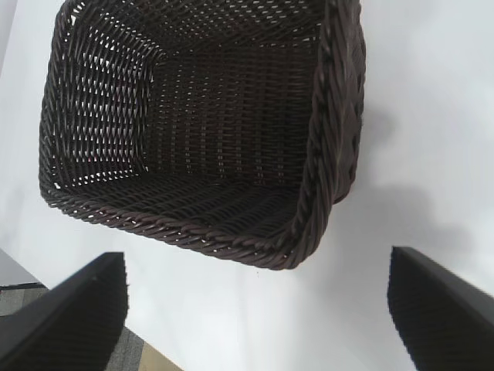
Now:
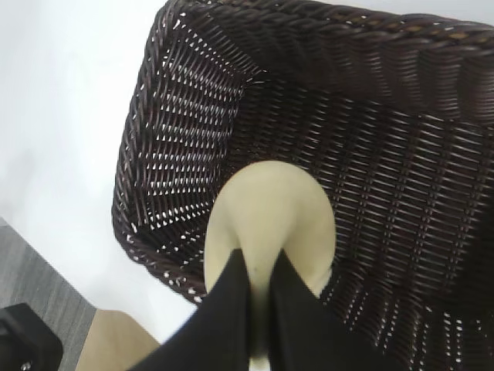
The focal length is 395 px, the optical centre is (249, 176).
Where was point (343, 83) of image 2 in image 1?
[202, 36]
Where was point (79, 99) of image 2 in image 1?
hidden
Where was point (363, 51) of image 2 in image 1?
out of view
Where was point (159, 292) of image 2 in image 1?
hidden
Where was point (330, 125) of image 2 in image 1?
[211, 79]
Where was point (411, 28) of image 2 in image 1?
out of view
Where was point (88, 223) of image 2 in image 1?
[54, 222]
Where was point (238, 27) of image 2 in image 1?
[108, 7]
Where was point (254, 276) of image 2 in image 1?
moved
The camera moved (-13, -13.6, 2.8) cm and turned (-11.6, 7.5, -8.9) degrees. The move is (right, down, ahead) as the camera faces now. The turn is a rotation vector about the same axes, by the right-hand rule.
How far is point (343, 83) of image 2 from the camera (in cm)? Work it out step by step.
In image 1: (202, 36)
Lens distortion: small
Corrected for the turn = (202, 36) rotated by (11.6, -7.5, 8.9) degrees = (173, -78)
Parallax in x = 173 - 343 = -170 px
Pixels from centre = 173 - 249 = -76 px
Depth = (focal length × move right - pixels from centre × move ahead) / parallax = (395 × (-13) - (-76) × 2.8) / (-170) = (-5135 - (-212.8)) / (-170) = -4922.2 / (-170) = 29.0 cm
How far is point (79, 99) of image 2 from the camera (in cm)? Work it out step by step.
In image 1: hidden, so can't triangulate
Depth ≈ 45.7 cm
